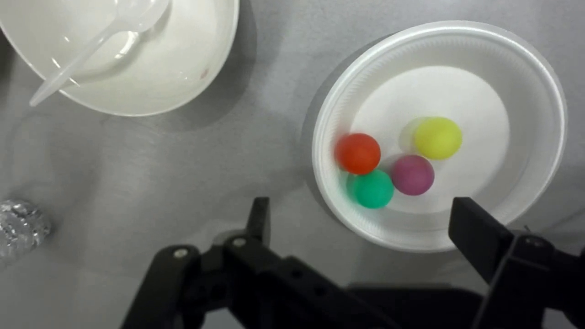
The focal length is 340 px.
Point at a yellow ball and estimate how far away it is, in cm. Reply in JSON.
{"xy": [438, 138], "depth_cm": 30.0}
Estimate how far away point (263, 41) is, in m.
0.306
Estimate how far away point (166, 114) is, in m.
0.339
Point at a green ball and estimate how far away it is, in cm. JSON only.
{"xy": [374, 188], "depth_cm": 31.6}
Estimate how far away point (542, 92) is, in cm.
28.6
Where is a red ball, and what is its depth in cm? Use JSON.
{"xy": [358, 153], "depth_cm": 29.8}
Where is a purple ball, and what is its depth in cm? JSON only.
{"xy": [413, 175], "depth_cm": 30.8}
